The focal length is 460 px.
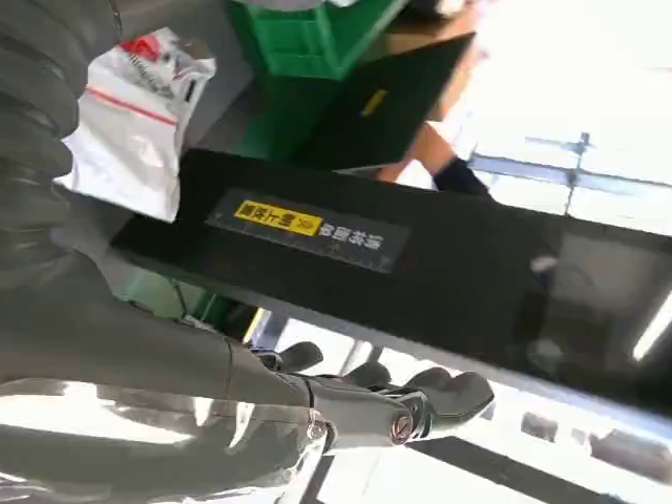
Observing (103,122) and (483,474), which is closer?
(103,122)

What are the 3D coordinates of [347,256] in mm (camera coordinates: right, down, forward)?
(11, 4, 415)

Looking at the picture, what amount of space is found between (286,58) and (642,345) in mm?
572

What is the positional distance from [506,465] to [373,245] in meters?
3.025

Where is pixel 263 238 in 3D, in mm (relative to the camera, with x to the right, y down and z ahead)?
(-71, -13, 459)

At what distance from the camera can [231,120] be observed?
0.640m

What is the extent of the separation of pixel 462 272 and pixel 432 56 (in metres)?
0.573

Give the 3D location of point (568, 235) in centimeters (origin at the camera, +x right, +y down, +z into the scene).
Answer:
(19.8, -1.4, 37.0)

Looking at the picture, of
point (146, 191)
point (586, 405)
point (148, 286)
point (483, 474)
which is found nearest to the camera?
point (586, 405)

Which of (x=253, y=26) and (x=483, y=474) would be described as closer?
(x=253, y=26)

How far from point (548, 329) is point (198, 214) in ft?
1.215

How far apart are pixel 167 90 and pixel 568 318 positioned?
39.5 cm

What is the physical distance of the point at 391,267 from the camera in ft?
1.296

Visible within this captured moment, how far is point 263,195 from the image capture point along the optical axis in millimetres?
499

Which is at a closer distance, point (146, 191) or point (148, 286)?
point (146, 191)

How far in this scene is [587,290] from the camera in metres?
0.344

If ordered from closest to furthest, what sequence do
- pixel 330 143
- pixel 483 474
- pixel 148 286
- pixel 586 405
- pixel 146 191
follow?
1. pixel 586 405
2. pixel 146 191
3. pixel 148 286
4. pixel 330 143
5. pixel 483 474

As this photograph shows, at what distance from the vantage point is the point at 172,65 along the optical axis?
1.397 ft

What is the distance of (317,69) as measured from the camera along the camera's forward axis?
65.4cm

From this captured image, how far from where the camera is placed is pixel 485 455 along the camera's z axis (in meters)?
2.959

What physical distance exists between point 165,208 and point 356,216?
0.582ft

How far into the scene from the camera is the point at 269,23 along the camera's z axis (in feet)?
2.052

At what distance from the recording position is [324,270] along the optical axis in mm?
413
